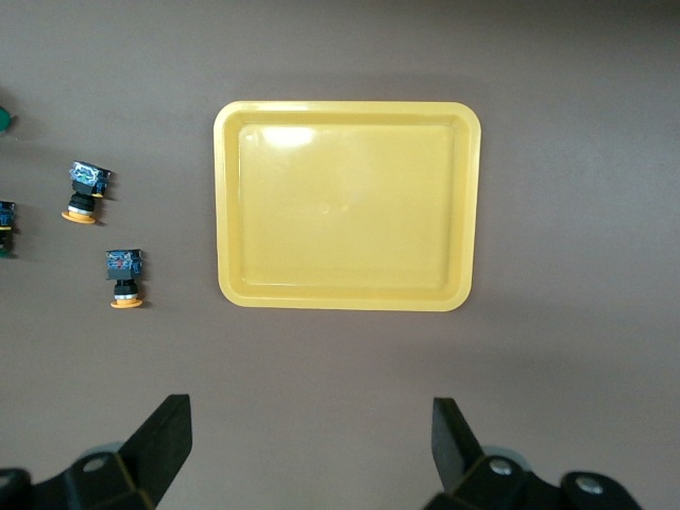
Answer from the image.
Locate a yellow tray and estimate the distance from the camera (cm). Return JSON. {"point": [344, 303], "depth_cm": 55}
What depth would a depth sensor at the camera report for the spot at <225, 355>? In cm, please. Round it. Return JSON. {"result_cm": 59}
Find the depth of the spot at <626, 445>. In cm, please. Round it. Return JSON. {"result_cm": 58}
